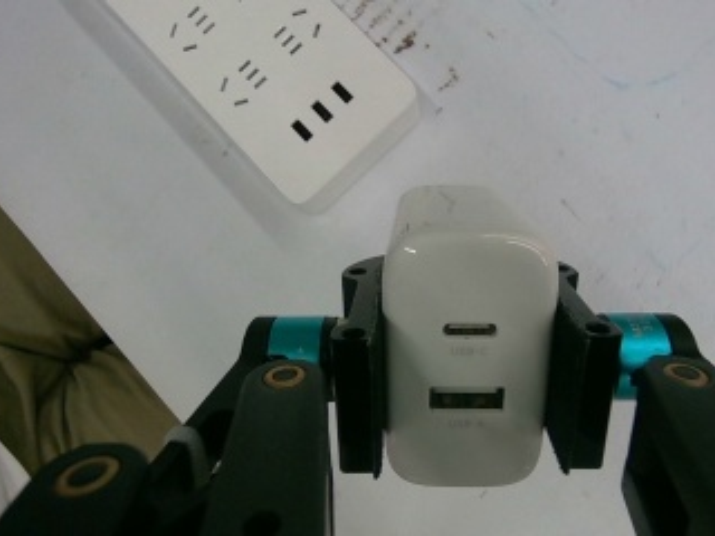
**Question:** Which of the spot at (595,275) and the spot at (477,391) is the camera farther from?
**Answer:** the spot at (595,275)

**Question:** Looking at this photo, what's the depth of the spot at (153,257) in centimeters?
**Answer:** 28.9cm

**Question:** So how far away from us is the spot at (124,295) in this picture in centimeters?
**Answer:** 29.1cm

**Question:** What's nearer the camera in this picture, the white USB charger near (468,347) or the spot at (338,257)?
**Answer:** the white USB charger near (468,347)

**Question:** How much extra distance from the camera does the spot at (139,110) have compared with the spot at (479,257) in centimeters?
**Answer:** 21.7cm

